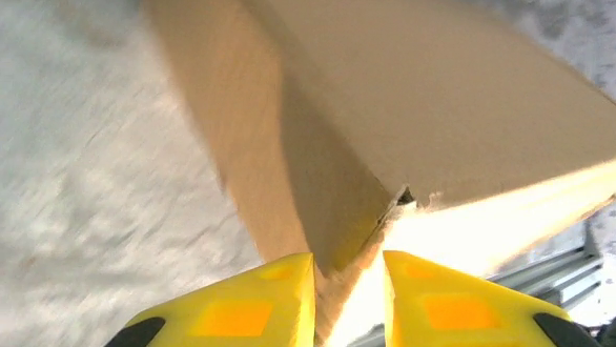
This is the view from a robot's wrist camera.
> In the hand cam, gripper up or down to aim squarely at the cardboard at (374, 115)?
Direction: up.
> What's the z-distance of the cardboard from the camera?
10.8 cm from the camera.
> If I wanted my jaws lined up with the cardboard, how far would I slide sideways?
Approximately 0.8 cm to the right.
